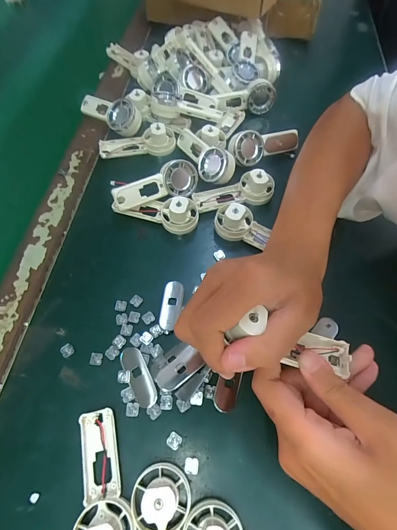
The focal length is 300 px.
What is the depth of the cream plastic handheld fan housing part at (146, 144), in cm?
36.2
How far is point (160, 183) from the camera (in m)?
0.31
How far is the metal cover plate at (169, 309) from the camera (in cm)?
28.0
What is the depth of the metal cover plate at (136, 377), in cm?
24.8
